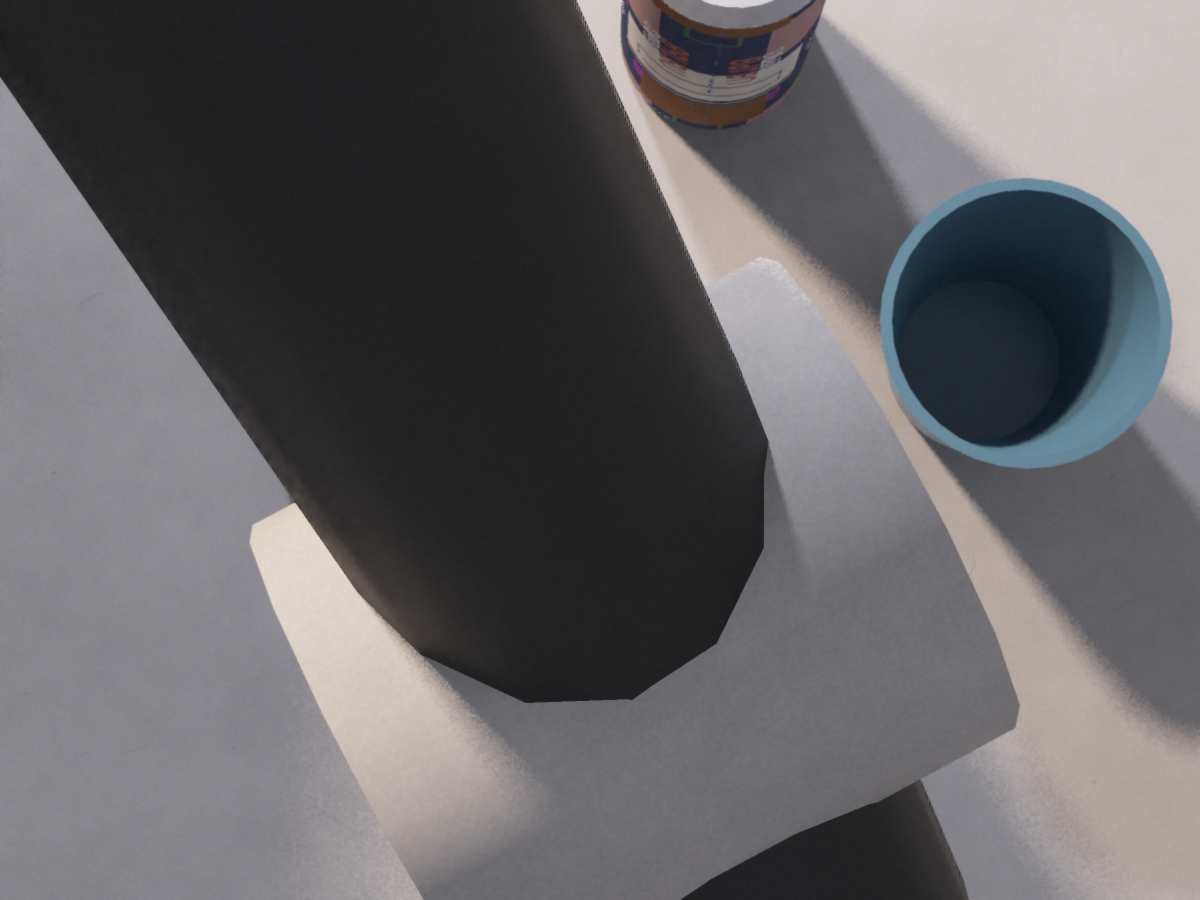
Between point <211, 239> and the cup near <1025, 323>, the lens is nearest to point <211, 239>.
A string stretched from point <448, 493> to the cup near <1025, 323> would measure 47.8 centimeters.
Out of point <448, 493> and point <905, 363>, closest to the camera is point <448, 493>.
